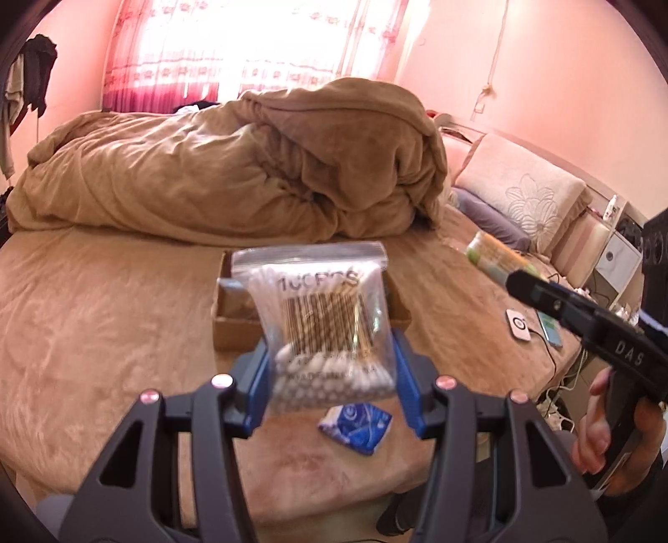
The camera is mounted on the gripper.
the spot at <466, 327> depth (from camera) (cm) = 44.5
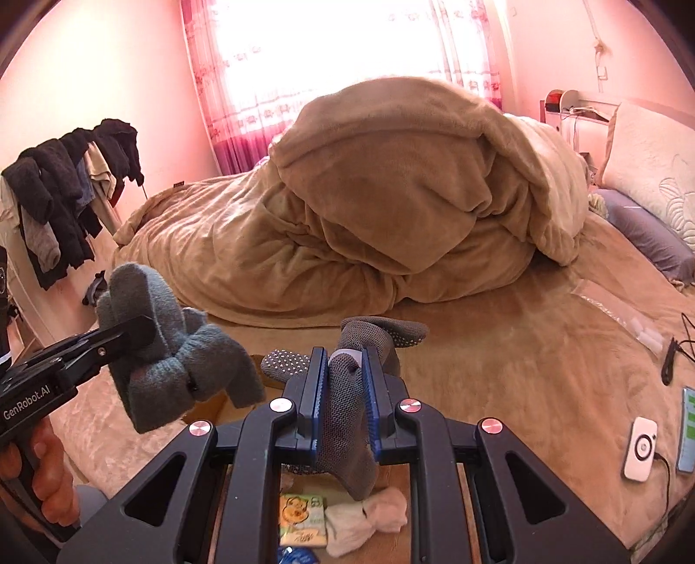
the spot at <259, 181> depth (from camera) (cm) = 63.0
